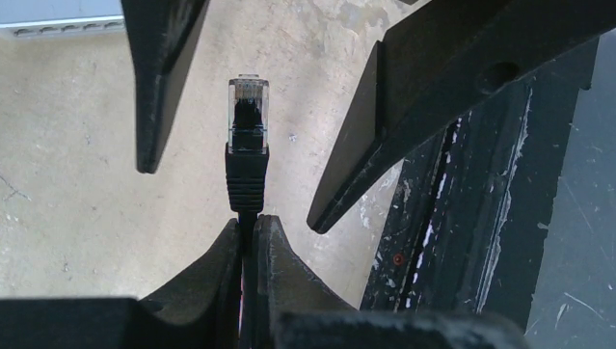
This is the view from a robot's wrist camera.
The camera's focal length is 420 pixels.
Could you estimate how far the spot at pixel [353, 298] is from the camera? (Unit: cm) about 33.4 cm
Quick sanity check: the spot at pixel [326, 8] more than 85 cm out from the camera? no
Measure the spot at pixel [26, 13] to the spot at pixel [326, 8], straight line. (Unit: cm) about 22.8 cm
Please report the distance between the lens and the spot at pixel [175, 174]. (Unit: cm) about 30.1 cm
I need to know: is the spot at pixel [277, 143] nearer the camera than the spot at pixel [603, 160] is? yes
